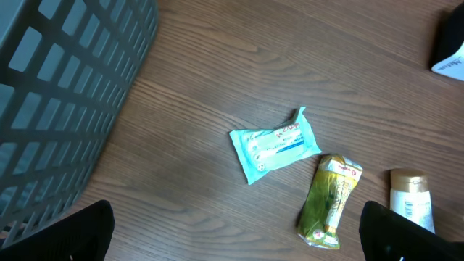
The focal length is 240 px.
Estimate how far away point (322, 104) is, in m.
0.39
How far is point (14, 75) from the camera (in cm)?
13.8
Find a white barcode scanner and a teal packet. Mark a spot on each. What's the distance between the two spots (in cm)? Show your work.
White barcode scanner: at (448, 61), depth ≈ 38.0 cm
Teal packet: at (270, 148), depth ≈ 35.1 cm
Gap in the image plane ≈ 32.7 cm
Depth gap = 38.0 − 35.1 = 2.9 cm
Total distance = √(gap in the image plane² + depth gap²) = √(32.7² + 2.9²) = 32.8 cm
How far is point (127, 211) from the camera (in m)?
0.36
